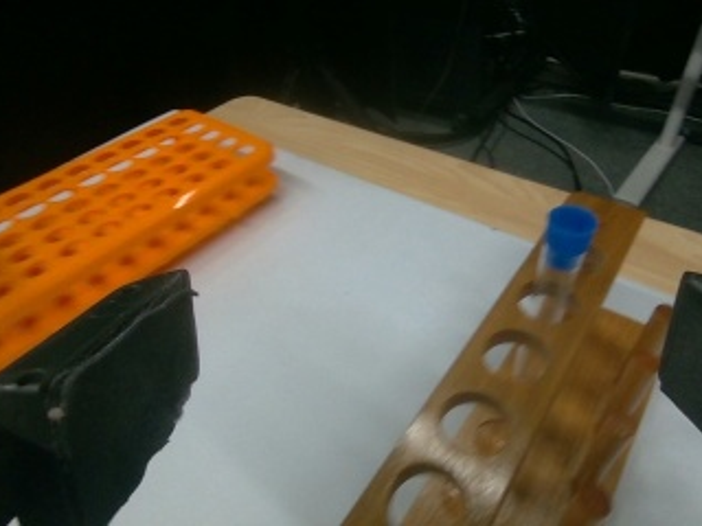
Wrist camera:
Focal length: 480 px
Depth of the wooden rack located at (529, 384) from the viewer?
0.16 m.

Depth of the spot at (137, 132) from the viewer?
0.41 m.

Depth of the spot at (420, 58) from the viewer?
1.41 m.

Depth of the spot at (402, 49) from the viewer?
1.41 m.

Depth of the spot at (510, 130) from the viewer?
1.64 m.

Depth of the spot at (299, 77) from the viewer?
1.52 m.

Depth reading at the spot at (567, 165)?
1.45 m.

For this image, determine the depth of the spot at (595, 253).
0.20 m.

